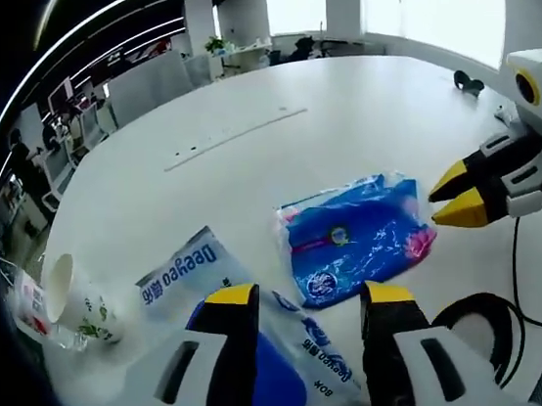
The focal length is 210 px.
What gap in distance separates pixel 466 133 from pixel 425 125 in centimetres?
10.8

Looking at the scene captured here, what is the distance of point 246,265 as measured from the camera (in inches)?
7.02

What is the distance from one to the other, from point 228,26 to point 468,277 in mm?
6386

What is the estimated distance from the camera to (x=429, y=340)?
4.6cm

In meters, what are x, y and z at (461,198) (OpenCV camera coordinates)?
(0.140, -0.003, 0.105)

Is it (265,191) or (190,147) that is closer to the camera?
(265,191)

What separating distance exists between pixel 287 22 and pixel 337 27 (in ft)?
4.249

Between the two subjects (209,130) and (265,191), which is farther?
(209,130)

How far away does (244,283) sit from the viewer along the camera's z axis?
6.31 inches

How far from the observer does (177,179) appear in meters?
0.293

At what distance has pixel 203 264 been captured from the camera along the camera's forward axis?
0.560ft

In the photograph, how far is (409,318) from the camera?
0.063 m

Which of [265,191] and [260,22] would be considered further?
[260,22]

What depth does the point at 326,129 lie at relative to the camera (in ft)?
1.039

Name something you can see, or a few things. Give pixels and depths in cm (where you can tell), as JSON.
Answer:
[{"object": "white table", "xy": [293, 123], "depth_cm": 34.7}, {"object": "paper cup", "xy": [71, 300]}, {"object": "blue plastic packet", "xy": [356, 235], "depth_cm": 16.2}]

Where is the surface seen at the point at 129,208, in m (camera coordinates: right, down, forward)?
(-0.225, 0.010, 0.271)

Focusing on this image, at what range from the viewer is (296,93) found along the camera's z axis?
1.536ft

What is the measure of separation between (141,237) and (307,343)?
0.736 feet
